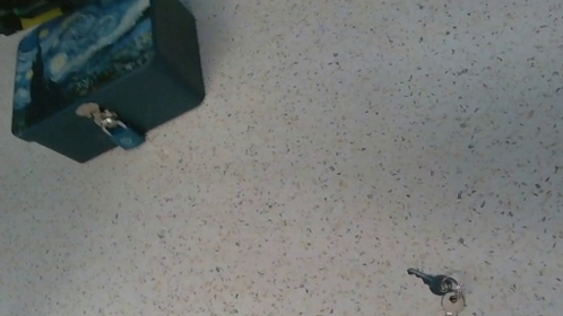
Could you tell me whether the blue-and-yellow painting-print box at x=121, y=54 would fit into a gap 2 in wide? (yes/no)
no

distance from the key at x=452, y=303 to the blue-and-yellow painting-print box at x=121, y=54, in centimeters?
About 33.3 cm.

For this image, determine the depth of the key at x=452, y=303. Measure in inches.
It's 11.1 in away.

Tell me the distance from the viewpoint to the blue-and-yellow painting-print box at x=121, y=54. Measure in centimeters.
Depth: 38.1 cm.

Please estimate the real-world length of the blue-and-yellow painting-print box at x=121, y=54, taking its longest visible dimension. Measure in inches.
It's about 8.1 in long.

